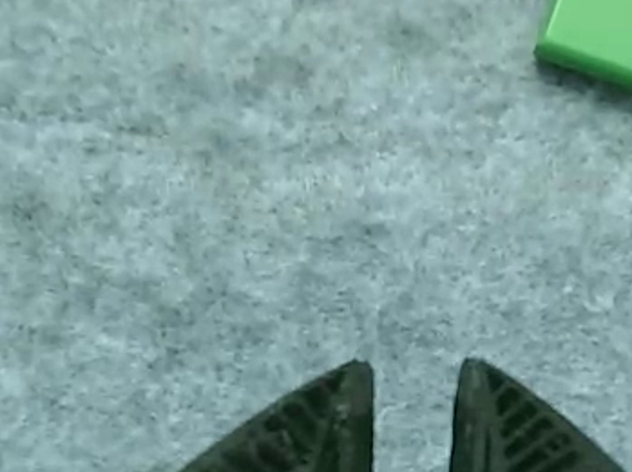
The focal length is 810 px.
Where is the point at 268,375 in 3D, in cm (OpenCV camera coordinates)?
(-0.9, 2.8, 17.0)

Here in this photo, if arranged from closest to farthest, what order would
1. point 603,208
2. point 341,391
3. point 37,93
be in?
point 341,391 < point 603,208 < point 37,93

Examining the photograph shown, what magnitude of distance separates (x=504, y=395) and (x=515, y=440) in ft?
0.037

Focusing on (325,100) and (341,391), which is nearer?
(341,391)

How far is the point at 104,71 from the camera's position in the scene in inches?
7.12

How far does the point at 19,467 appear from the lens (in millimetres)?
176

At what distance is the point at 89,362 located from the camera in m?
0.175

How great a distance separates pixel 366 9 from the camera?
17.3 centimetres

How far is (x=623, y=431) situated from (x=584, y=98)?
6.9 cm

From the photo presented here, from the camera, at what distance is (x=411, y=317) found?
16.6 cm

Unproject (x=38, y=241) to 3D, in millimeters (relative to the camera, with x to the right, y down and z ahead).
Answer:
(-57, 1, 179)

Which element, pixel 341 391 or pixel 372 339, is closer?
pixel 341 391

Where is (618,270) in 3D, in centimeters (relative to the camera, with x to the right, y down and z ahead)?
(6.2, 0.7, 16.1)

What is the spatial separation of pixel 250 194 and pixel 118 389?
0.048m

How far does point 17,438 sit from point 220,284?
5.1 centimetres

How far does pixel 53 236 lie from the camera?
17.9cm

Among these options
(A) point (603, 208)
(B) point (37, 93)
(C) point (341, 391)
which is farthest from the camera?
(B) point (37, 93)

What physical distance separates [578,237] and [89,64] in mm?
109

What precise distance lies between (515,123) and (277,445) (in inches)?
3.48

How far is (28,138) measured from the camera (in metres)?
0.182

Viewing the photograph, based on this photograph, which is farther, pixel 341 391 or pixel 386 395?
pixel 386 395

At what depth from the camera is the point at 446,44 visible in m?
0.170

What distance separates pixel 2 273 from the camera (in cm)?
18.0
